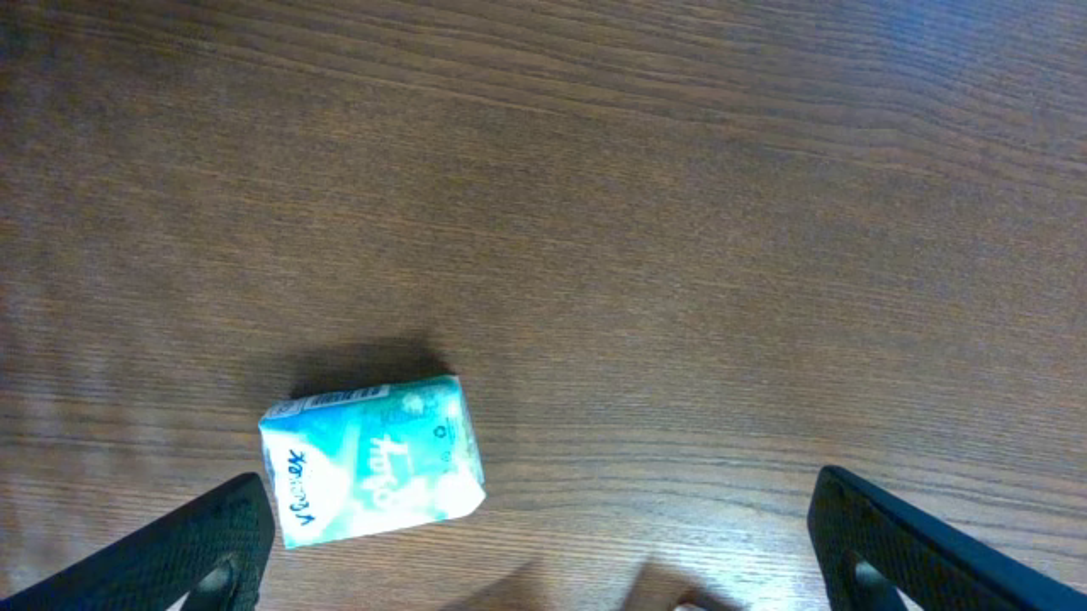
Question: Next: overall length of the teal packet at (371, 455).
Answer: 7.5 centimetres

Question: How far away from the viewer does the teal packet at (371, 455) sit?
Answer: 20.1 centimetres

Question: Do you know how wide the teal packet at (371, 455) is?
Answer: 5.3 centimetres

